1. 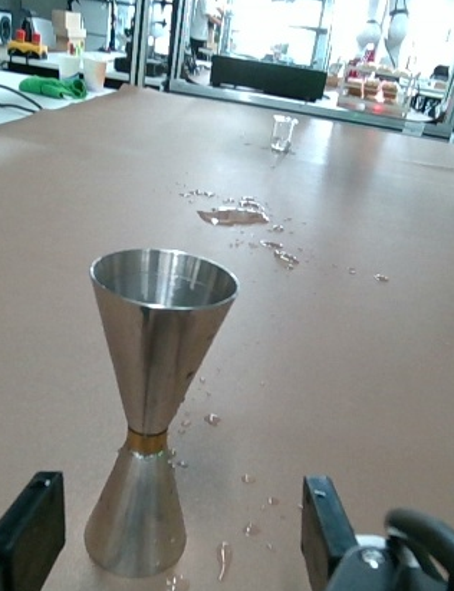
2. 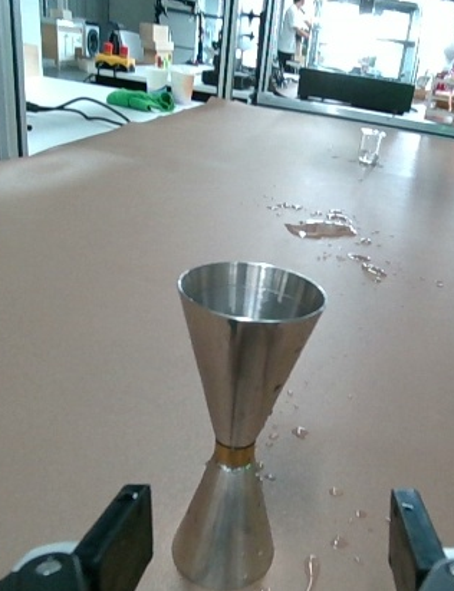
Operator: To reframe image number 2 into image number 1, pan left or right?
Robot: right
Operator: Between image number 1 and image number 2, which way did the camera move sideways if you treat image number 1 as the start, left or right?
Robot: left
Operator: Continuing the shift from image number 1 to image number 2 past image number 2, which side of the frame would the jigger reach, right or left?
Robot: right
